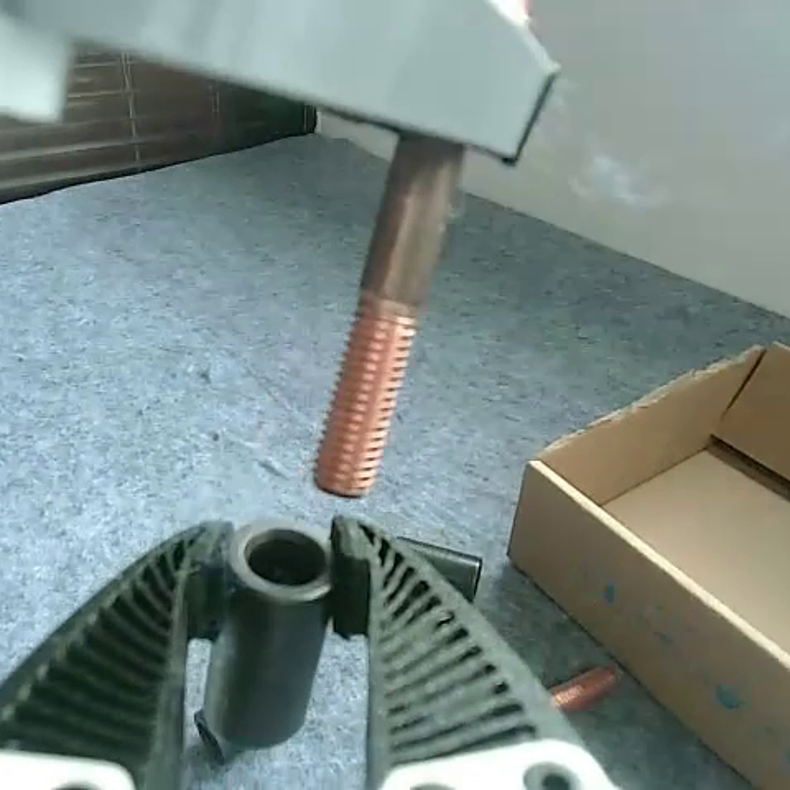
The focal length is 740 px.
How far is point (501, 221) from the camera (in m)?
0.583
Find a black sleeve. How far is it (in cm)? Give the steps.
Location: (270, 642)
Opposite edges: (218, 634), (321, 652)
Apparent size = √((321 − 218)² + (652 − 634)²) = 105 px
Actual size ≈ 1.7 cm
Depth = focal length × actual size ÷ apparent size = 740 × 1.7 ÷ 105 = 12.0 cm
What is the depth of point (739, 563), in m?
0.294
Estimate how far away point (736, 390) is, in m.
0.340
